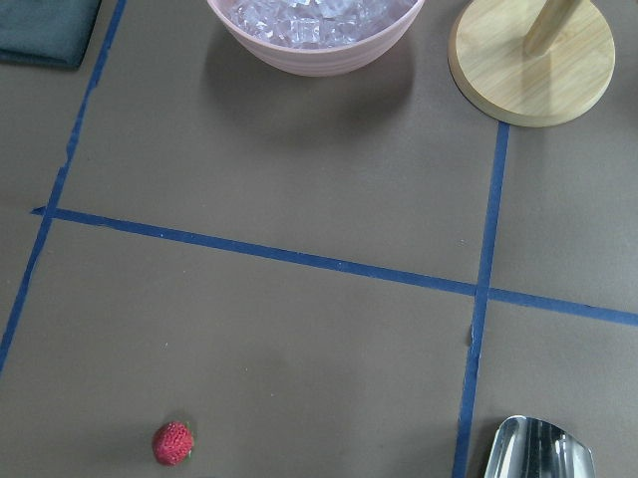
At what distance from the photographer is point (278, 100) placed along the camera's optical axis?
441 millimetres

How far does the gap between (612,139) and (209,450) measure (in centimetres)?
44.0

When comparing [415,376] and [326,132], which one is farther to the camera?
[326,132]

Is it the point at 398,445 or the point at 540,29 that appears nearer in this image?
the point at 398,445

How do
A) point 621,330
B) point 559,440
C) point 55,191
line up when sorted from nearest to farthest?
point 559,440 → point 621,330 → point 55,191

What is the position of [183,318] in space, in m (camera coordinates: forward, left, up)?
(0.401, 0.119, -0.070)

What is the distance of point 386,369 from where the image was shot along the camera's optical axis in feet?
1.251

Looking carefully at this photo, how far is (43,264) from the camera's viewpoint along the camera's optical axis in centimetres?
41.9

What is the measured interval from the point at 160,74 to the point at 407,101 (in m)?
0.242

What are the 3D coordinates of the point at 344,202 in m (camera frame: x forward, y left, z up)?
(0.415, -0.022, 0.031)

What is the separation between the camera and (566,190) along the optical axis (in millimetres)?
404

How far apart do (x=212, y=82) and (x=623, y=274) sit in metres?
0.408

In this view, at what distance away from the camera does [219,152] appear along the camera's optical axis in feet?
1.420

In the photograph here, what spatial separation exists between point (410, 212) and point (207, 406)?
239mm

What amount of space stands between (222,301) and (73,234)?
0.155 metres

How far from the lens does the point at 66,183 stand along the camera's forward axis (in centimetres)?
43.6

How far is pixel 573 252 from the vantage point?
39.2 cm

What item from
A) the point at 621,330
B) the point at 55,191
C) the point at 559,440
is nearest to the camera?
the point at 559,440

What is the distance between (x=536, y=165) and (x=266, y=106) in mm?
254

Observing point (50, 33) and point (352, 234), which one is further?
point (50, 33)

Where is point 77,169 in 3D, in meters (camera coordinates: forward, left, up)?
(0.438, 0.231, 0.065)

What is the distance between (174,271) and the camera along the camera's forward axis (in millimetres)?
411

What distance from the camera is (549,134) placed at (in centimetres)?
41.6
